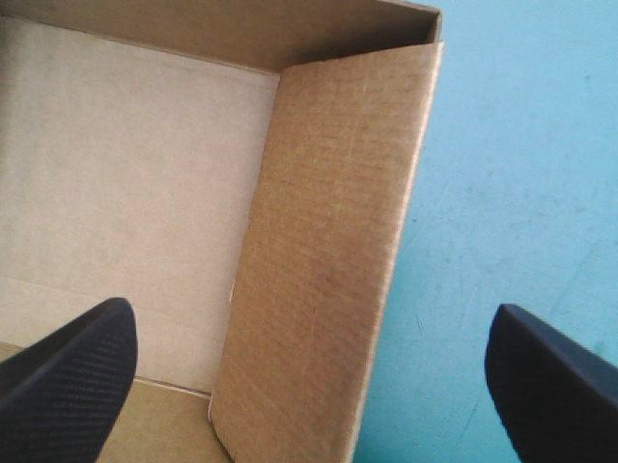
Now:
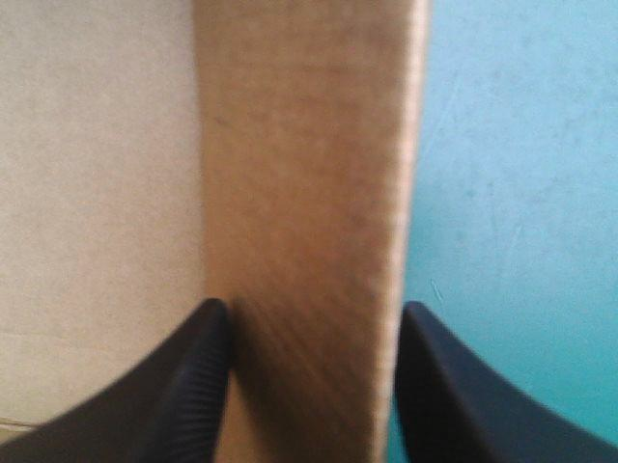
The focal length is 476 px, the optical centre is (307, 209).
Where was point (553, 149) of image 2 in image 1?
[502, 240]
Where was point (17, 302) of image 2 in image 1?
[146, 284]
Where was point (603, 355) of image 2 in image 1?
hidden
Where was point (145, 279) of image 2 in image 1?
[231, 282]
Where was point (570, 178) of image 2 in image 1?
[511, 260]
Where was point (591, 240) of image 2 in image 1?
[523, 304]
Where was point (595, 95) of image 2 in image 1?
[530, 211]
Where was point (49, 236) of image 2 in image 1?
[178, 244]
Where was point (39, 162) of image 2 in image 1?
[184, 197]
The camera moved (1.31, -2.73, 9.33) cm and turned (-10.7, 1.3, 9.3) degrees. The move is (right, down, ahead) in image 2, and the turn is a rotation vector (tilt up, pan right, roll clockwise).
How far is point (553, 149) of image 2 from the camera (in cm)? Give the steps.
Match in image 1: (502, 240)
Lens distortion: small
Corrected for the turn = (502, 240) rotated by (10.7, -1.3, -9.3) degrees = (487, 120)
Disparity in x = 487 - 553 = -66 px
Pixels from centre = 487 - 307 = 180 px
Depth = (focal length * move right - pixels from centre * move ahead) / disparity = (476 * 1.31 - 180 * 9.33) / (-66) = (623.56 - 1679.4) / (-66) = -1055.84 / (-66) = 16.0 cm
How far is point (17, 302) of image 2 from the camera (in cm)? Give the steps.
Match in image 1: (146, 284)
Lens distortion: small
Corrected for the turn = (146, 284) rotated by (10.7, -1.3, -9.3) degrees = (144, 221)
Disparity in x = 144 - 17 = 127 px
Pixels from centre = 144 - 307 = -163 px
Depth = (focal length * move right - pixels from centre * move ahead) / disparity = (476 * 1.31 - (-163) * 9.33) / 127 = (623.56 - (-1520.79)) / 127 = 2144.35 / 127 = 16.9 cm
